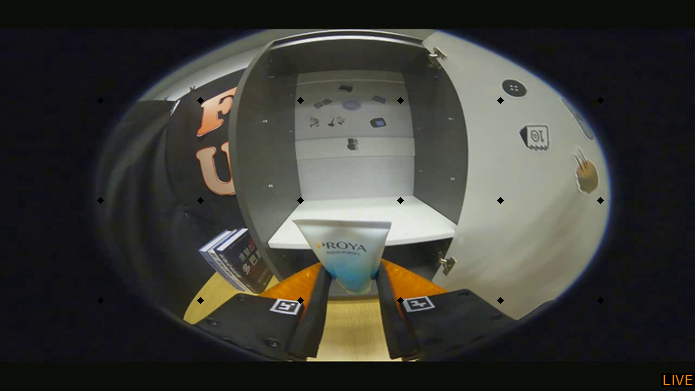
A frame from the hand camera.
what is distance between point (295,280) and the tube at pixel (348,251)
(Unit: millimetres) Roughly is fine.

approximately 49 millimeters

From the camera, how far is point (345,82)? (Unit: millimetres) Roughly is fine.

approximately 428 millimeters

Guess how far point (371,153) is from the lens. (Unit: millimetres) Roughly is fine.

approximately 524 millimeters

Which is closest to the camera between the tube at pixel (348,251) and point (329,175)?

the tube at pixel (348,251)

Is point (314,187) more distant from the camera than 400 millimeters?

yes

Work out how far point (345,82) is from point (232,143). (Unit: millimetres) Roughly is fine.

approximately 424 millimeters

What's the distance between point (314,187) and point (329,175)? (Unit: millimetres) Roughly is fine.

approximately 66 millimeters

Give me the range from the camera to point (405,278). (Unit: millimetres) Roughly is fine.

approximately 108 millimeters

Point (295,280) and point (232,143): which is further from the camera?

point (232,143)

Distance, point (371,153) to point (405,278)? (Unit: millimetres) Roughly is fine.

approximately 477 millimeters

